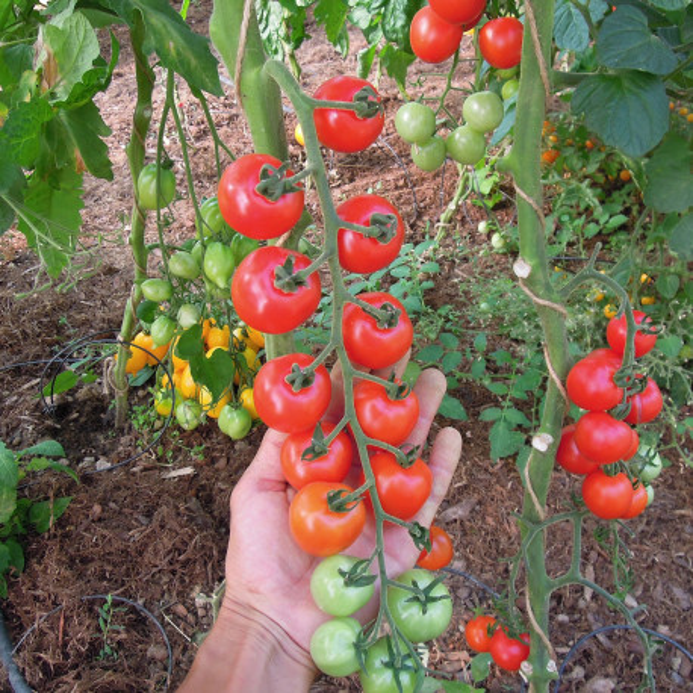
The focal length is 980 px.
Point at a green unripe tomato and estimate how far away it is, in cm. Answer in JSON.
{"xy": [336, 646], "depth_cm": 51.0}
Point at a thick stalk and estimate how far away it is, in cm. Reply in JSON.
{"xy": [138, 212], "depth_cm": 77.6}
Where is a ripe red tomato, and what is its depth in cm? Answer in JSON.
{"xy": [268, 295], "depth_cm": 48.9}
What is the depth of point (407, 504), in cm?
53.5
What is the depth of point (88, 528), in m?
0.91
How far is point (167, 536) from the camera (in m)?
0.91
